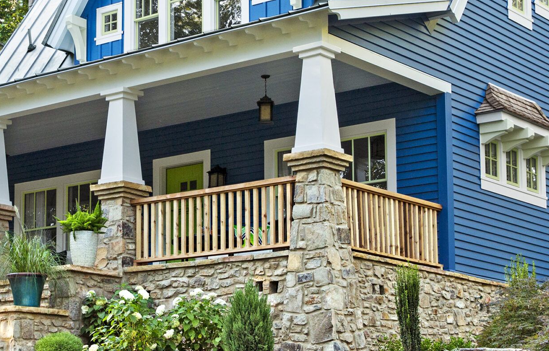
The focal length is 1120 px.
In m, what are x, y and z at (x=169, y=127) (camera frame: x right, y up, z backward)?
(-1.60, 0.73, -17.01)

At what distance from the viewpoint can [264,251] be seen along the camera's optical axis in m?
12.4

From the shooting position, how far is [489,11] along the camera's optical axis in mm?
15464

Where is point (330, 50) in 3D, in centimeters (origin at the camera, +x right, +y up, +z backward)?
(59, 133, -1188)

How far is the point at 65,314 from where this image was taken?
490 inches

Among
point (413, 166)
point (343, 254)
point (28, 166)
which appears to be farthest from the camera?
point (28, 166)

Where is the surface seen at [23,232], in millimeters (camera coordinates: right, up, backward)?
(-3569, -808, -15840)

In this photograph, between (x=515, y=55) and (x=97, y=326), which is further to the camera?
(x=515, y=55)

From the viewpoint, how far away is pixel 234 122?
16193mm

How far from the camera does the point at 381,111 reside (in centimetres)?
1450

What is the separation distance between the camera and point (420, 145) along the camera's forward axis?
1414 centimetres

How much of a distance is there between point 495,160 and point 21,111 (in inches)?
250

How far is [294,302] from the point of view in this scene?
1169 centimetres

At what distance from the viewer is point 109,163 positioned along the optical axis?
13.6 m

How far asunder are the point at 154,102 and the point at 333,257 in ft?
15.5

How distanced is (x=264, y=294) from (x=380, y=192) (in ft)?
5.97

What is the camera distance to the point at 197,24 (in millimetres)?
15487

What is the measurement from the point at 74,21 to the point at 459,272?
686 cm

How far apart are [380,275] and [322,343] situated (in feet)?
4.95

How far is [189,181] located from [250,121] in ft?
5.02

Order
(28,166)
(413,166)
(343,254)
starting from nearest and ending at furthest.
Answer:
1. (343,254)
2. (413,166)
3. (28,166)

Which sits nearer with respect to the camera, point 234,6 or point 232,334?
point 232,334

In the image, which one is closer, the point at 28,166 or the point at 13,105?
the point at 13,105
